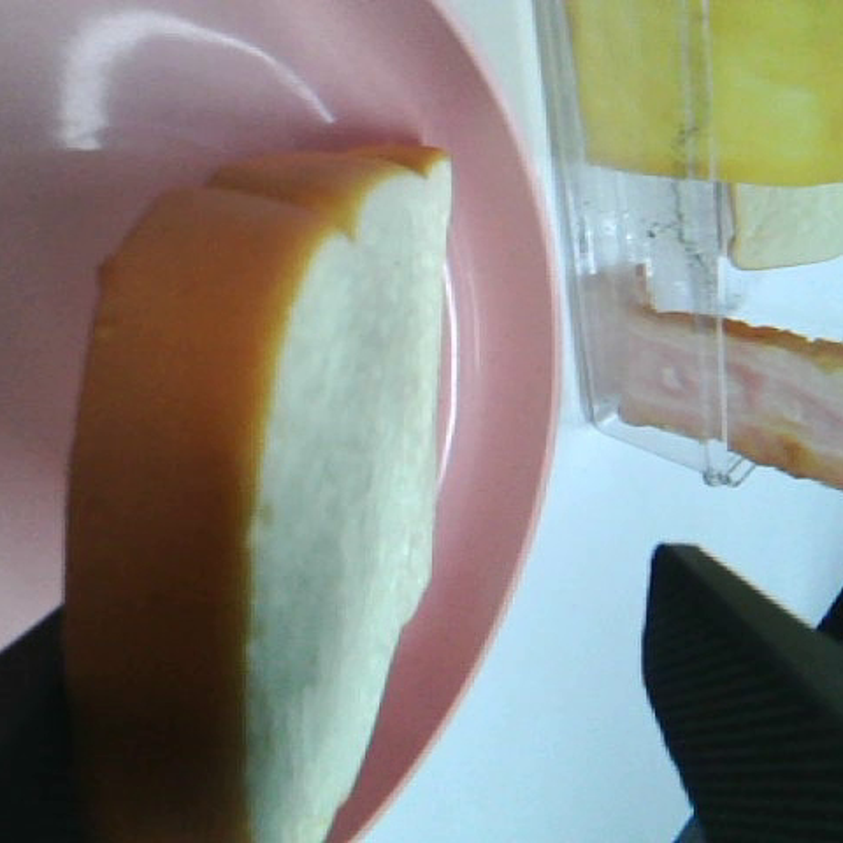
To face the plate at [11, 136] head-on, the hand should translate 2.5 inches left and 2.3 inches up.
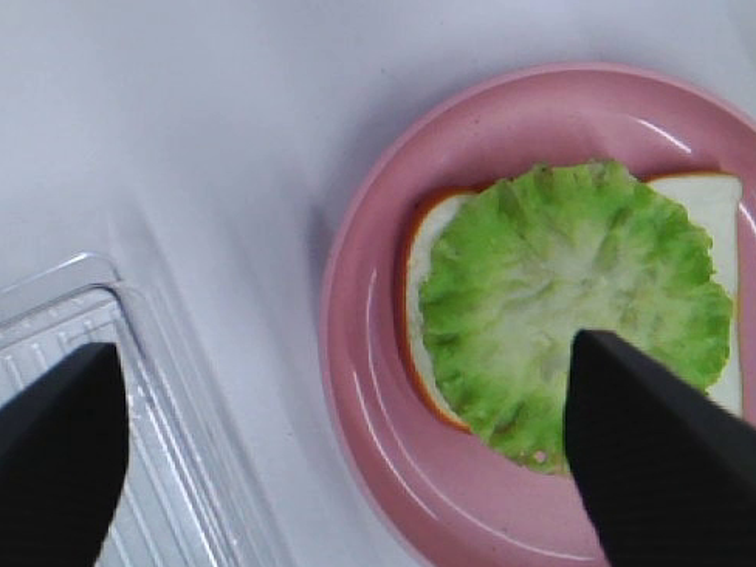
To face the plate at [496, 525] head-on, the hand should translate 2.5 inches right and 6.3 inches down.
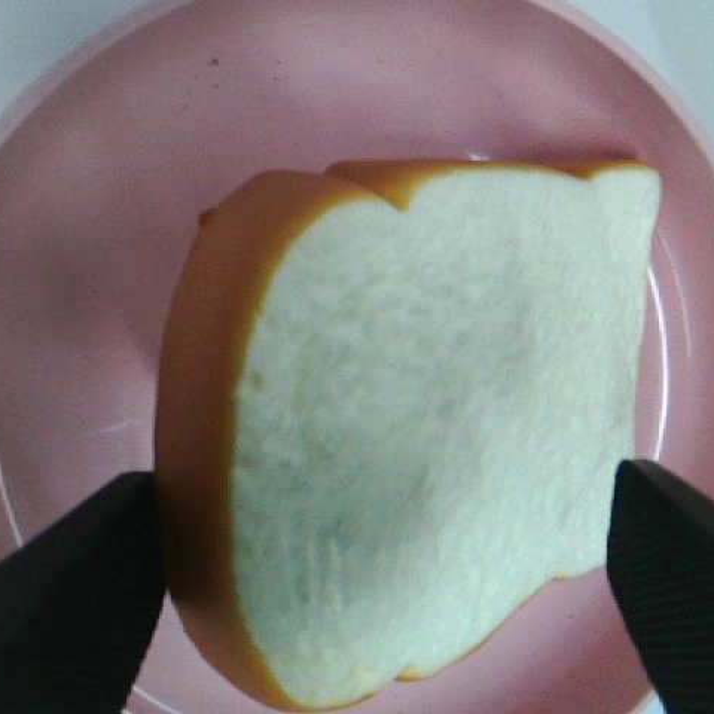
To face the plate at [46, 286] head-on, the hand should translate 2.8 inches left and 1.0 inches up.
